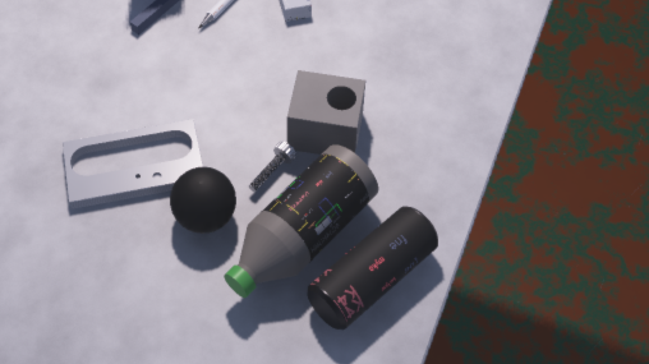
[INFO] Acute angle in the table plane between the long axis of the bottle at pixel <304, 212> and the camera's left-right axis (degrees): 49 degrees
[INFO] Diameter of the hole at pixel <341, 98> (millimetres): 31 mm
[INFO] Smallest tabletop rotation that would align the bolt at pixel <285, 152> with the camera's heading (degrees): 34 degrees
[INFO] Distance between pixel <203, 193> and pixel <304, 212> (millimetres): 101 mm
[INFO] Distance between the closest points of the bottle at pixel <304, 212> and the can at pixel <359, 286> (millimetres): 17 mm
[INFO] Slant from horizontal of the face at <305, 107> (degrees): 0 degrees
